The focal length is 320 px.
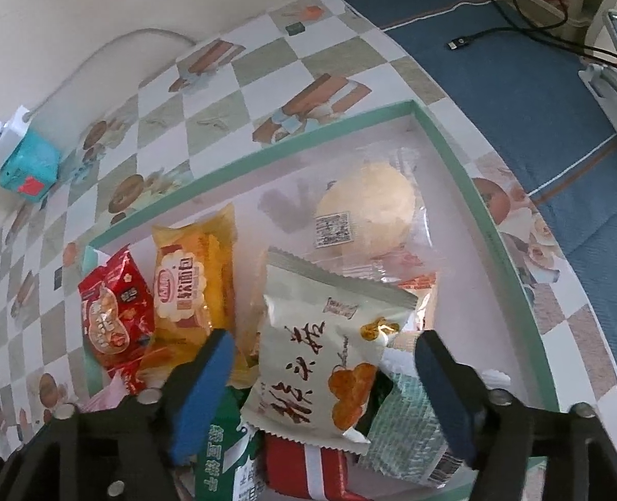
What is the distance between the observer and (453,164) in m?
0.167

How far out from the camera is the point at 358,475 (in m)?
0.143

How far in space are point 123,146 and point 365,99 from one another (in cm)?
27.5

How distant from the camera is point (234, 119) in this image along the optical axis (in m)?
0.263

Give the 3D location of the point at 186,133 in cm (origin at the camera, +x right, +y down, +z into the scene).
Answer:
(-12.0, -11.4, 27.8)

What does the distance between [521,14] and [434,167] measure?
27.4cm

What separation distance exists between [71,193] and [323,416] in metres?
0.401

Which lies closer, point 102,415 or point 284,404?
point 102,415

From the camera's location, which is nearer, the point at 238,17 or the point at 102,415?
the point at 102,415

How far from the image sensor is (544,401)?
11.6 centimetres

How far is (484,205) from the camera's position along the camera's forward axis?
0.148 meters

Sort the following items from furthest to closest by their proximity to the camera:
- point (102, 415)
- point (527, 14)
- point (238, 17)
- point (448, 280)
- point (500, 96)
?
1. point (238, 17)
2. point (527, 14)
3. point (500, 96)
4. point (448, 280)
5. point (102, 415)

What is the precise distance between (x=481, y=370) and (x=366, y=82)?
0.756 ft

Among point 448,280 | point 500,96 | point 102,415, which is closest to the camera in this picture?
point 102,415

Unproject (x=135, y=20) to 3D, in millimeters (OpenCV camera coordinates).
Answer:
(-227, -293, 280)

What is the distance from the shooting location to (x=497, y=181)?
0.178 metres

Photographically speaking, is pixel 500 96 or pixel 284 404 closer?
pixel 284 404

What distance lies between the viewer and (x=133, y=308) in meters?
0.202

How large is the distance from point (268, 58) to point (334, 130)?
0.160 m

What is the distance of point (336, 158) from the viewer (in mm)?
214

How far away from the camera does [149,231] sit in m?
0.236

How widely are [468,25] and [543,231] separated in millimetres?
234

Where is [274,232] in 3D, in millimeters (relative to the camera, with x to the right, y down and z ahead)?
(-23, -12, 210)
